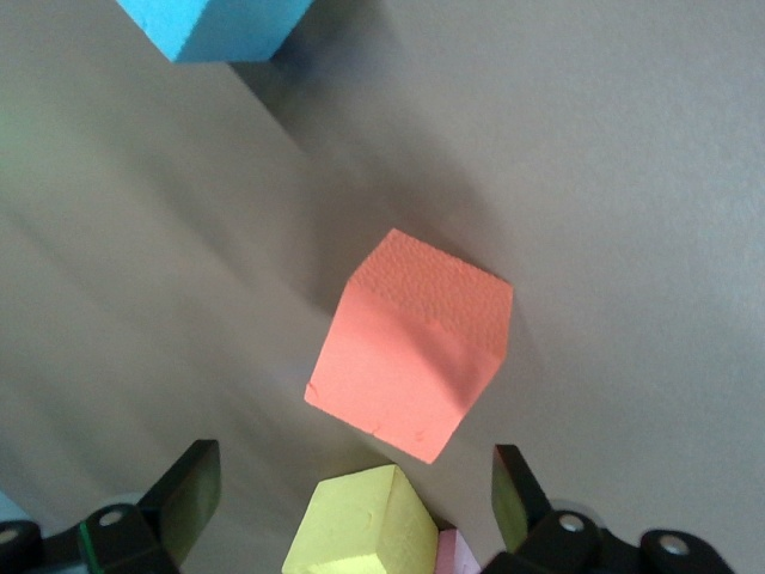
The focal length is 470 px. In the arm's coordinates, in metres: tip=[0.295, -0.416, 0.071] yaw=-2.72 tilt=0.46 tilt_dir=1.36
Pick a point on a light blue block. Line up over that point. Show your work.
Light blue block: pixel (215, 24)
Where the gripper would land: (377, 422)
Gap right in the image ≈ -0.051 m
Gap up in the image ≈ 0.141 m
Image right, in the arm's axes = (cos(yaw), sin(yaw)) = (cos(-2.72), sin(-2.72)) = (-0.912, -0.409)
Image up, in the arm's axes = (-sin(yaw), cos(yaw)) = (0.409, -0.912)
Move = gap right * image right + gap up * image up = -0.051 * (-0.912, -0.409) + 0.141 * (0.409, -0.912) = (0.104, -0.108) m
New position = tip + move = (0.295, -0.416) + (0.104, -0.108) = (0.399, -0.524) m
Length of the move = sqrt(0.104^2 + (-0.108)^2) = 0.150 m
Lined up before moving (within 0.02 m)? 0.150 >= 0.02, so no
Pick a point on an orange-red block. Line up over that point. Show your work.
Orange-red block: pixel (412, 347)
Where the gripper would land: (377, 422)
Gap right in the image ≈ 0.014 m
Gap up in the image ≈ 0.039 m
Image right, in the arm's axes = (cos(yaw), sin(yaw)) = (cos(-2.72), sin(-2.72)) = (-0.912, -0.409)
Image up, in the arm's axes = (-sin(yaw), cos(yaw)) = (0.409, -0.912)
Move = gap right * image right + gap up * image up = 0.014 * (-0.912, -0.409) + 0.039 * (0.409, -0.912) = (0.003, -0.041) m
New position = tip + move = (0.295, -0.416) + (0.003, -0.041) = (0.298, -0.457) m
Length of the move = sqrt(0.003^2 + (-0.041)^2) = 0.041 m
Lined up before moving (within 0.02 m)? 0.041 >= 0.02, so no
